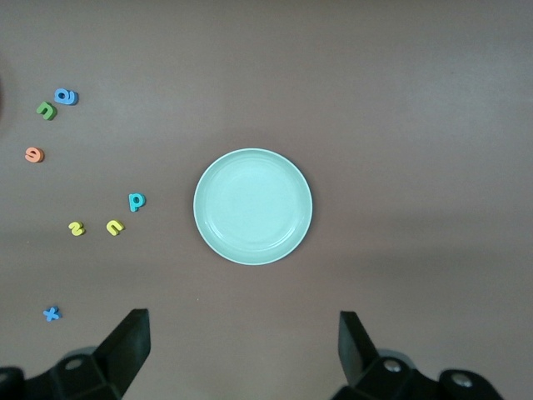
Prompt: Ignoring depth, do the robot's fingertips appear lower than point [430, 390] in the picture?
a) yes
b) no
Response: b

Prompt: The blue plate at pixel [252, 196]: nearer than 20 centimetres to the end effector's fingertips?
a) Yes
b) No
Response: b

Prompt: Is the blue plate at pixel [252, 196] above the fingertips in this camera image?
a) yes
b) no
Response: a

